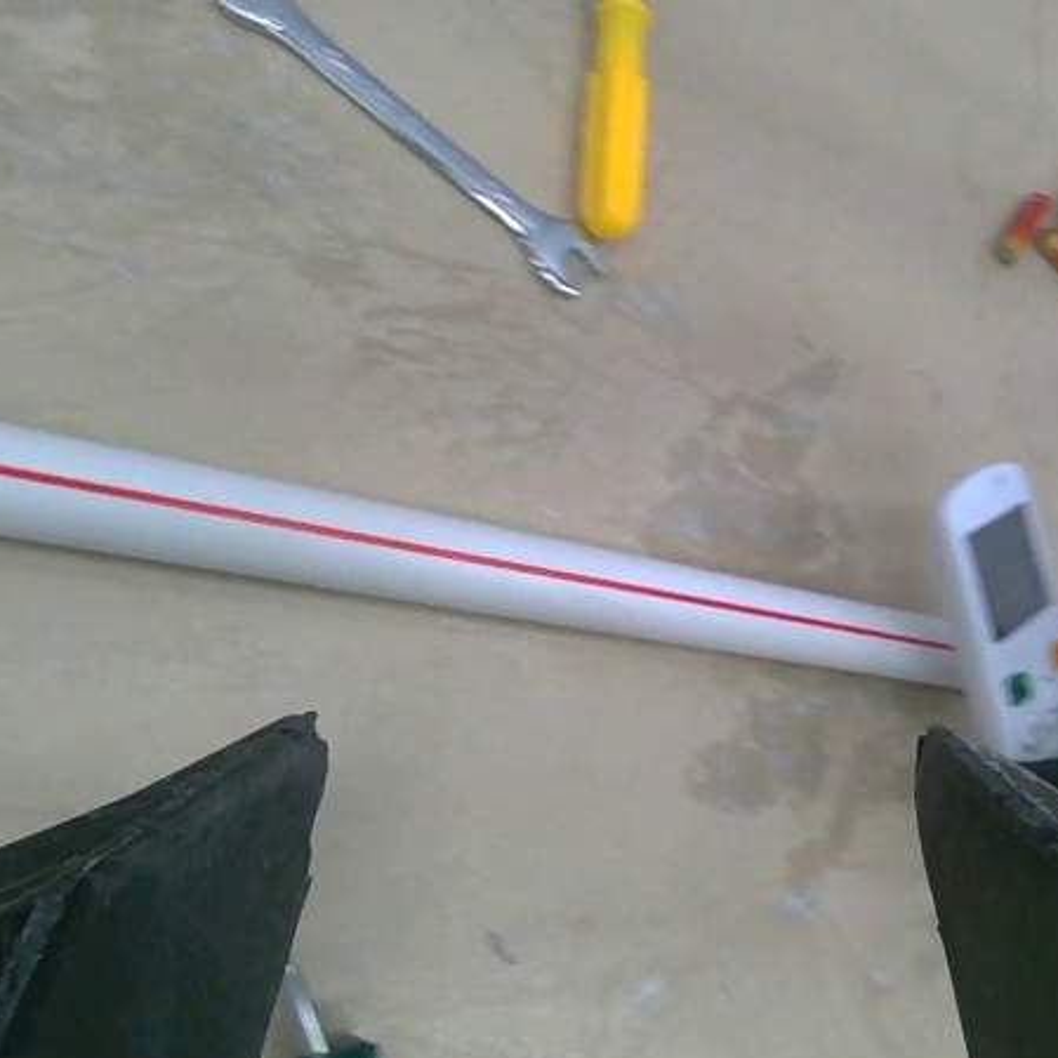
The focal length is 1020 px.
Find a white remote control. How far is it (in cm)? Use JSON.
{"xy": [1009, 623], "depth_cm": 31.6}
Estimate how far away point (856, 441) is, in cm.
39.0
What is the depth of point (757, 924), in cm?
33.9
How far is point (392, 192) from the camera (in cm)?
29.9
